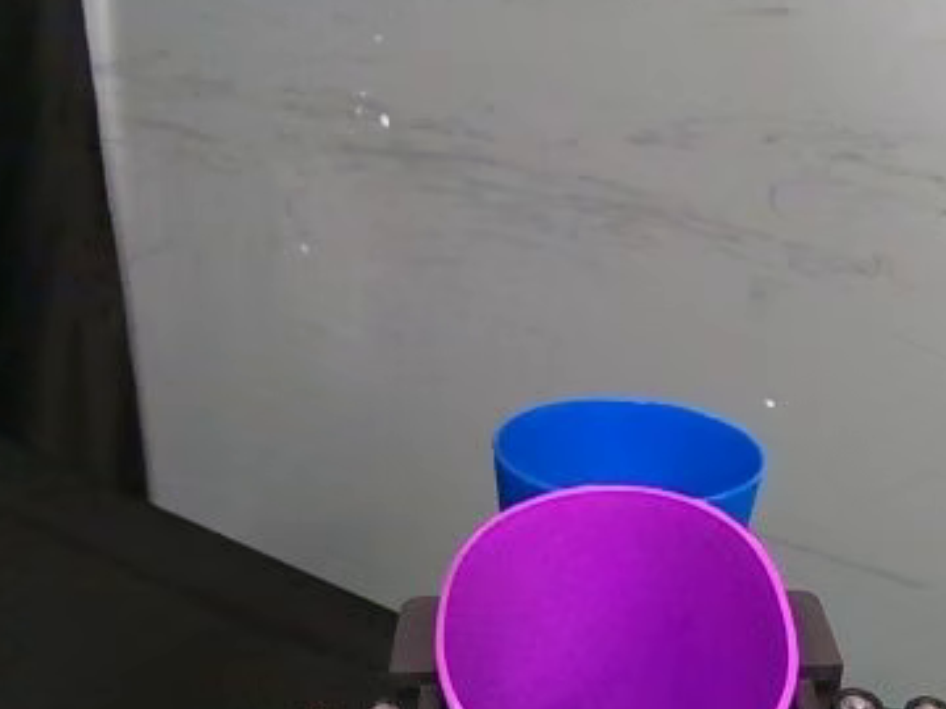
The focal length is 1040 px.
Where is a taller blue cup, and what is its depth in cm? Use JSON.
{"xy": [568, 445], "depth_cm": 26.9}
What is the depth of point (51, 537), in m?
0.527
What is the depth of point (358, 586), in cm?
91.9
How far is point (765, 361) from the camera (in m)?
0.651
